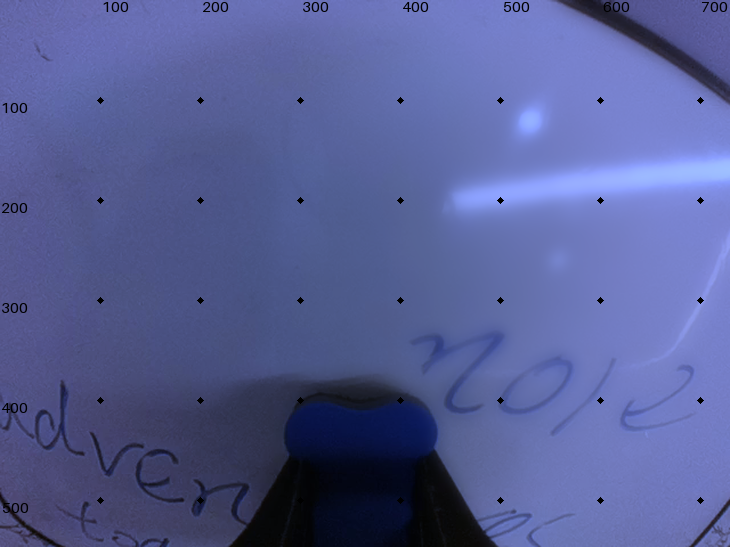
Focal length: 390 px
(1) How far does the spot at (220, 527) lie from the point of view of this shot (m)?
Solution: 0.112 meters
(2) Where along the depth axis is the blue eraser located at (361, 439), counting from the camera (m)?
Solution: 0.083 meters
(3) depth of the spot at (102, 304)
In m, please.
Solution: 0.091 meters
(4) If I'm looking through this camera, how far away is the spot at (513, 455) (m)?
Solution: 0.103 meters
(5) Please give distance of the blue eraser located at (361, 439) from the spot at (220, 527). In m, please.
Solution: 0.079 meters
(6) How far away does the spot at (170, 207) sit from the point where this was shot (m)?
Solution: 0.085 meters
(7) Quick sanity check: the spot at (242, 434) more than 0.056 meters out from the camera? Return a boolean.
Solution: true
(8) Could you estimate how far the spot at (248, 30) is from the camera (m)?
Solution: 0.075 meters
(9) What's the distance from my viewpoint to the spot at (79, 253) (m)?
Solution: 0.088 meters
